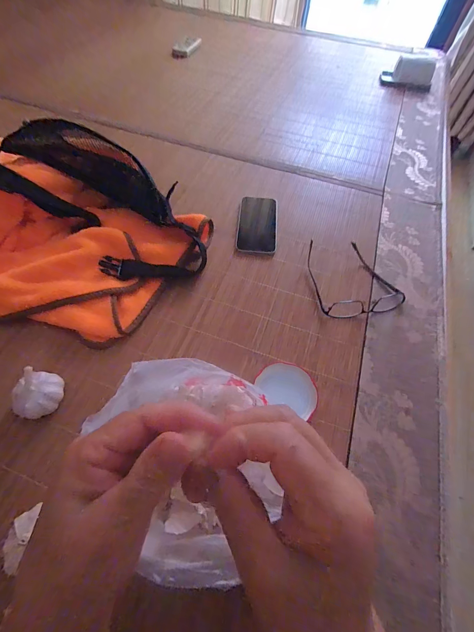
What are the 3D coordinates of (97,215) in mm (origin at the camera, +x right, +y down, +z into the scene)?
(-246, -176, 513)

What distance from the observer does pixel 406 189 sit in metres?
0.634

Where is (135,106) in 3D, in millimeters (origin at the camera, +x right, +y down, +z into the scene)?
(-272, -560, 780)

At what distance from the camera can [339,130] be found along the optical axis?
76.1cm

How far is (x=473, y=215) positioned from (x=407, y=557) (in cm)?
147.7

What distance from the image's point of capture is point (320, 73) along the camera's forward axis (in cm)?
94.8

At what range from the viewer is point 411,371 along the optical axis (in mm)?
410

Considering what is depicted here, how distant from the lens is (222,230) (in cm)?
54.0

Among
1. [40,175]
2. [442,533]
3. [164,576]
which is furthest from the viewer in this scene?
[40,175]

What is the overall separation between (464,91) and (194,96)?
1.410 meters

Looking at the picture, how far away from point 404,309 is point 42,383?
520 millimetres

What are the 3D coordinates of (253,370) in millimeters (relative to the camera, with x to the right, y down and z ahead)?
(23, 75, 399)

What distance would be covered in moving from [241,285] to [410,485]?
342mm

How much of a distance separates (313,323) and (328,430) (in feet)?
0.508

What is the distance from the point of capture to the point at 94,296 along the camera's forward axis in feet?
1.392

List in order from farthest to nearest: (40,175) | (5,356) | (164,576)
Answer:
(40,175) > (5,356) > (164,576)

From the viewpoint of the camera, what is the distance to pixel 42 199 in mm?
478

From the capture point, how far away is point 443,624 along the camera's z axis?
0.915 ft

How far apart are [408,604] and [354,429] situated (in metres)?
0.163

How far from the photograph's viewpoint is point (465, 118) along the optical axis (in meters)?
1.451

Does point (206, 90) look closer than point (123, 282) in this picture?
No

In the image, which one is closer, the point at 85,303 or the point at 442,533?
the point at 442,533

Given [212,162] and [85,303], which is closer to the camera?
[85,303]
